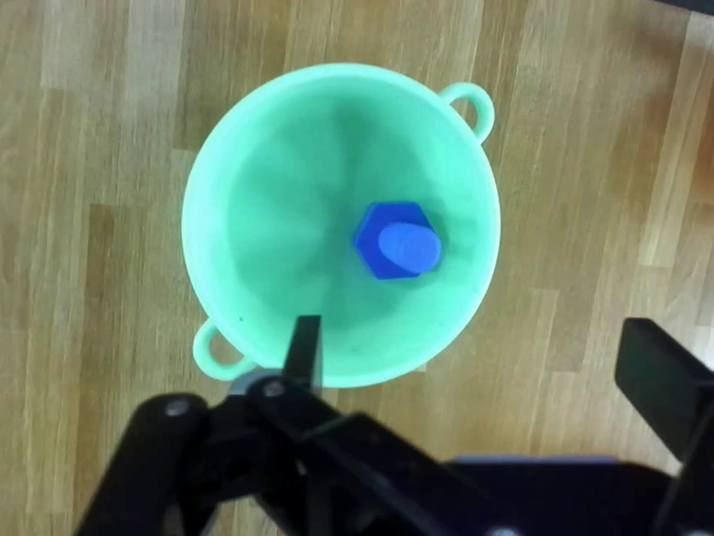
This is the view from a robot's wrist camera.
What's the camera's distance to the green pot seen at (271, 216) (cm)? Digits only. 31.4
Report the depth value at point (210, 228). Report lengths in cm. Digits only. 28.3
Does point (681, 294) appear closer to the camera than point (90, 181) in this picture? no
